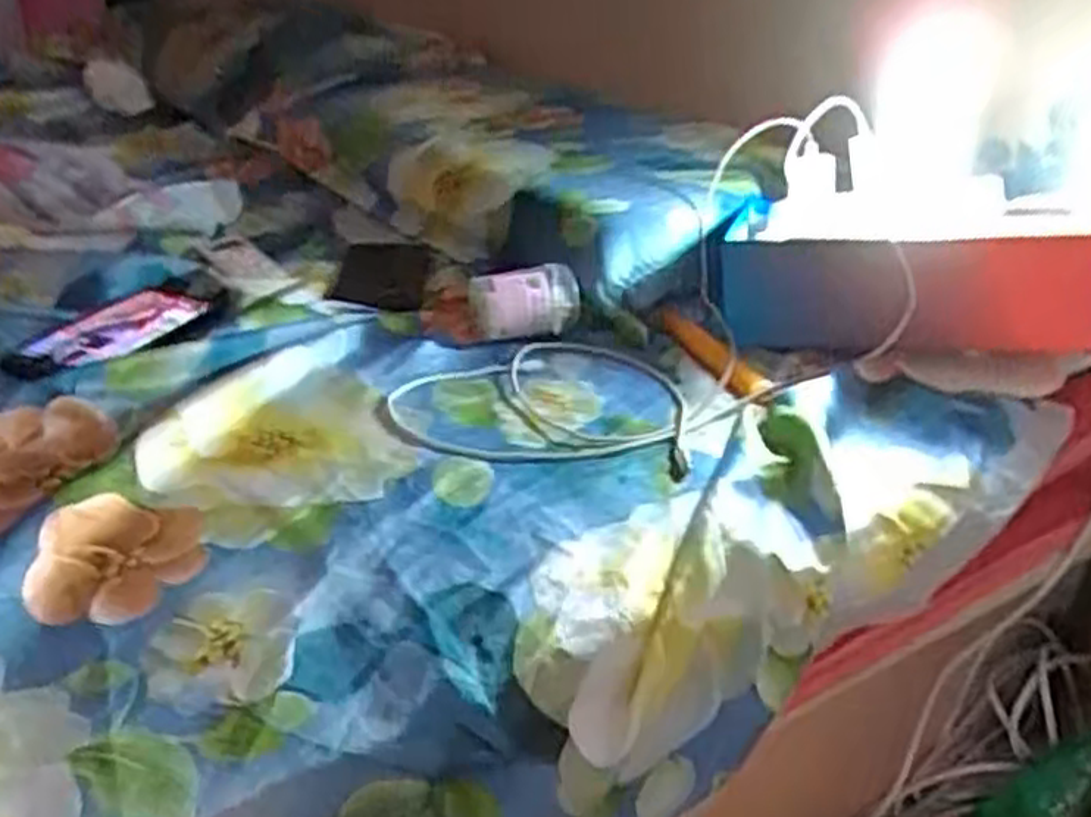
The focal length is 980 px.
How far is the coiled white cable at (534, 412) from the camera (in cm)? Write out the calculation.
Opposite edges: (383, 397), (686, 429)
Physical span ≈ 22.5 cm
Span in pixels = √((686 − 383)² + (429 − 397)²) = 305 px
Depth = focal length × physical span / span in pixels = 980 × 22.5 / 305 = 72.3 cm
